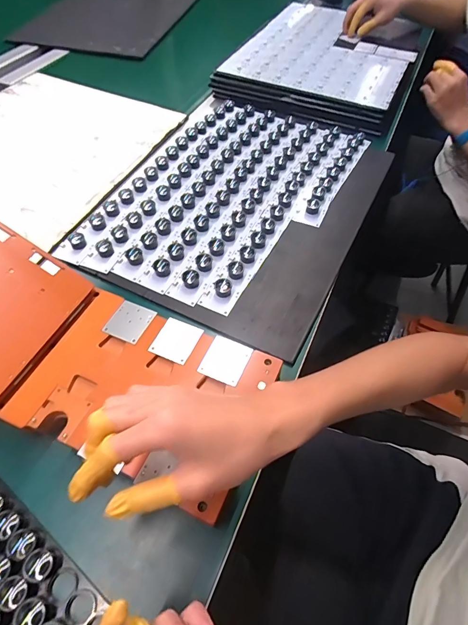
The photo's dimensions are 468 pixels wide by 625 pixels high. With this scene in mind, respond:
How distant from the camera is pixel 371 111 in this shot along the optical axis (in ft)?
2.314

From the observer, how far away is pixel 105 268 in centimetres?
50.3

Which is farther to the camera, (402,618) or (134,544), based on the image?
(402,618)

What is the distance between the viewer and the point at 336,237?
55.7cm

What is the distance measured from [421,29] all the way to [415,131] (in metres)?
0.255

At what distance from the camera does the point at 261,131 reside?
27.46 inches

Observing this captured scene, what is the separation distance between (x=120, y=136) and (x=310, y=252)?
0.416 metres

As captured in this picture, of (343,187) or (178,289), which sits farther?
(343,187)

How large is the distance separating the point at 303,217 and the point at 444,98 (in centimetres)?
46.6

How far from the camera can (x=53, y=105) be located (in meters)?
0.727

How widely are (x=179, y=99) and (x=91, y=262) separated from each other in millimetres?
1117

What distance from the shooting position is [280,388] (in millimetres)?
293

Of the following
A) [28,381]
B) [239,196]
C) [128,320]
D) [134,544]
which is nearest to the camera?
[134,544]

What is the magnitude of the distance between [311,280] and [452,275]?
2.227ft

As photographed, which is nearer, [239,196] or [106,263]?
[106,263]

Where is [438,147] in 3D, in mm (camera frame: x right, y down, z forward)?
(569, -457, 1011)

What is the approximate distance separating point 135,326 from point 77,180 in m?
0.331

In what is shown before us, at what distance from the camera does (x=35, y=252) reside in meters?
0.418

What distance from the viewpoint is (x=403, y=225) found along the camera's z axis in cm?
87.6

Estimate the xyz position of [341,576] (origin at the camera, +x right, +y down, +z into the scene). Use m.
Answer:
(0.127, 0.311, 0.417)

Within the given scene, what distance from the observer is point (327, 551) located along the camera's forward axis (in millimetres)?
429

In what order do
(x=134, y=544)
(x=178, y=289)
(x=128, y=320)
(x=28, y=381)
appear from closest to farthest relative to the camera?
(x=134, y=544), (x=28, y=381), (x=128, y=320), (x=178, y=289)

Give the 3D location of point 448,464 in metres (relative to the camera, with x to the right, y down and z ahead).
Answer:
(0.302, 0.214, 0.499)
